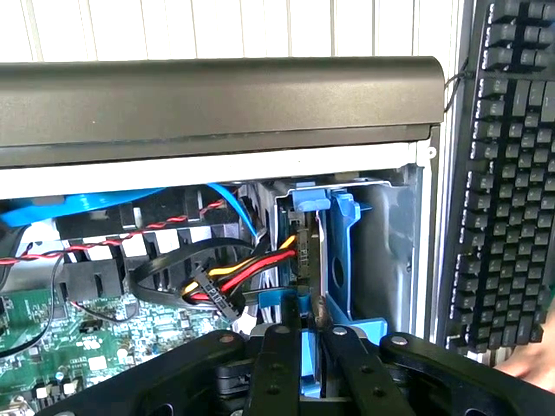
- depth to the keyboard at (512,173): 32.3cm
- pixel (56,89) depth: 12.2cm
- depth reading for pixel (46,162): 12.6cm
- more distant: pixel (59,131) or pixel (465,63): Pixel (465,63)
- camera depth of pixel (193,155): 13.5cm
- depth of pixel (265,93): 13.5cm
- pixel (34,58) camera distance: 26.5cm
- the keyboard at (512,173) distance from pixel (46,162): 36.9cm
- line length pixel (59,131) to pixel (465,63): 34.9cm
